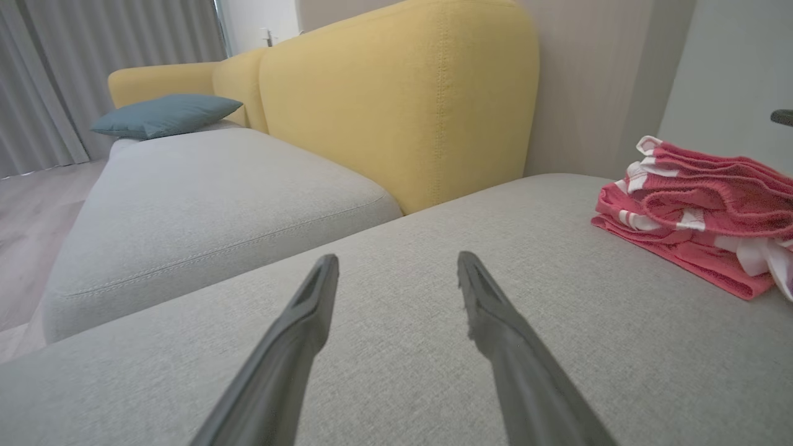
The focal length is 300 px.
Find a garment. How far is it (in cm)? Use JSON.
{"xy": [697, 205], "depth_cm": 25.6}
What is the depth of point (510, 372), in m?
0.068
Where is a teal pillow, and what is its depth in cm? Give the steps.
Location: (171, 115)
Edges: (91, 128), (242, 103)
Span in the image = √((242 - 91)² + (128 - 103)²) = 153 px
True span ≈ 66.5 cm
Depth = focal length × true span / span in the image = 300 × 66.5 / 153 = 130.4 cm
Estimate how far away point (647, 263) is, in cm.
27.2
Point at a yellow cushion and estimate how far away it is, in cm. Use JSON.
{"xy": [400, 88], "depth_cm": 55.4}
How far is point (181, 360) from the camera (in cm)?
20.2
